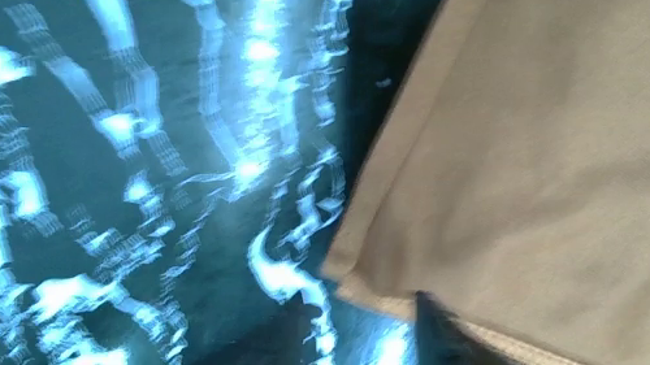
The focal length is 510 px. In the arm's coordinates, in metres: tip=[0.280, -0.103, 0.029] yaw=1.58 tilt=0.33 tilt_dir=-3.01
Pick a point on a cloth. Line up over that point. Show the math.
Cloth: pixel (571, 177)
Spot straight below the gripper: (366, 269)
Offset right in the image ≈ 0.058 m
Offset up in the image ≈ 0.035 m
Image right, in the arm's axes = (cos(yaw), sin(yaw)) = (cos(1.58), sin(1.58)) = (-0.009, 1.000)
Image up, in the arm's axes = (-sin(yaw), cos(yaw)) = (-1.000, -0.009)
Move = offset right · image right + offset up · image up = 0.058 · (-0.009, 1.000) + 0.035 · (-1.000, -0.009) = (-0.036, 0.058) m
Target = tip + move = (0.280, -0.103) + (-0.036, 0.058) = (0.244, -0.045) m
Distance to move = √((-0.036)² + 0.058²) = 0.068 m
Already lined up (within 0.02 m)? 0.068 ≥ 0.02, so no
